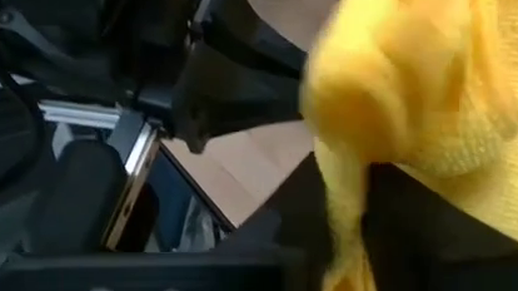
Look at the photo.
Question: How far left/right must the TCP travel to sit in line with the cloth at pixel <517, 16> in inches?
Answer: Should be 1.7 inches right.

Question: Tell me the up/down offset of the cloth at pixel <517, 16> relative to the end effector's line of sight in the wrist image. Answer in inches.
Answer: Just 1.5 inches up.

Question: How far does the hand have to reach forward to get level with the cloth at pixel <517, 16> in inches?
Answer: It's 0.3 inches.

